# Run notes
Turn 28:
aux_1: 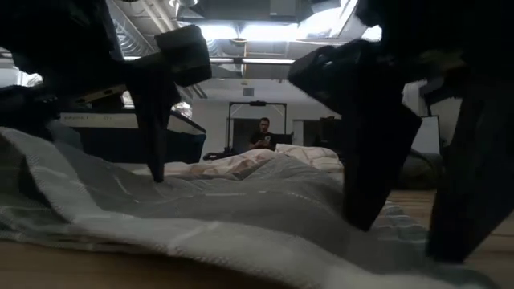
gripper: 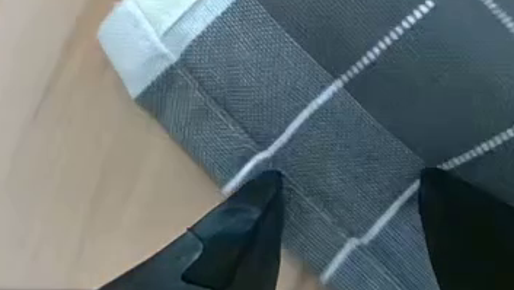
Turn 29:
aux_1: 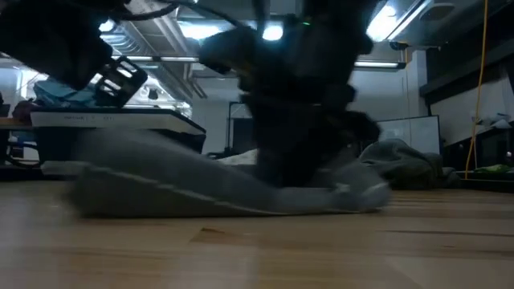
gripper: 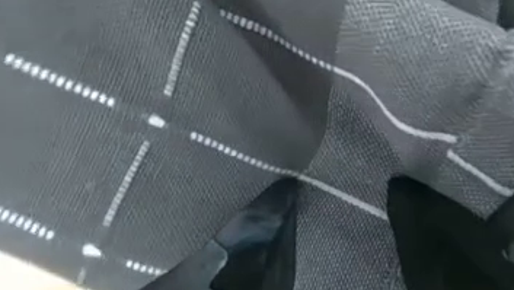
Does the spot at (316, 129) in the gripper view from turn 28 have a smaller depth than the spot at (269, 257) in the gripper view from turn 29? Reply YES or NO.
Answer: NO
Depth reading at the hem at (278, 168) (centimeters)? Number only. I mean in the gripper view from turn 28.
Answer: 10.8
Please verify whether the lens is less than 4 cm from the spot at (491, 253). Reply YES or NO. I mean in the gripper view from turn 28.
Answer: NO
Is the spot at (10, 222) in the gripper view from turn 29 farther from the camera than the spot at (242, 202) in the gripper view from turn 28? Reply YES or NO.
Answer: YES
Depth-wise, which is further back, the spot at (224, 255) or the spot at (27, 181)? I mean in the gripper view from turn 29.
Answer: spot at (27, 181)
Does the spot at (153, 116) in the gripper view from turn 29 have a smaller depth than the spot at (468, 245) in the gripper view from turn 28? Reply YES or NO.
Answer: NO
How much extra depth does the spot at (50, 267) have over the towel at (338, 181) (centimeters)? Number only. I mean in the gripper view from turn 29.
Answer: 2.0
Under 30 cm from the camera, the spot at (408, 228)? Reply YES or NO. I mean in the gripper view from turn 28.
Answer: YES
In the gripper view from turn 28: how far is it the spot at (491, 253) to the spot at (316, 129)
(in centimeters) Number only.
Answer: 4.7
